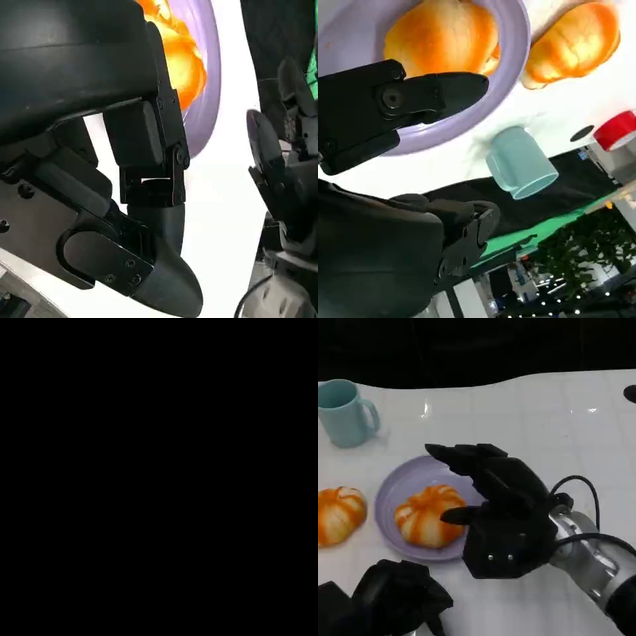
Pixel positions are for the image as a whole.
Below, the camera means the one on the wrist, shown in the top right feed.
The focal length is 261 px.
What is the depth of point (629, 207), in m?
2.22
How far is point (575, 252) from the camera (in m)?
3.94
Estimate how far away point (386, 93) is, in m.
0.08
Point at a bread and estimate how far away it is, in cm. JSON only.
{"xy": [439, 36], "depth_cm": 16.8}
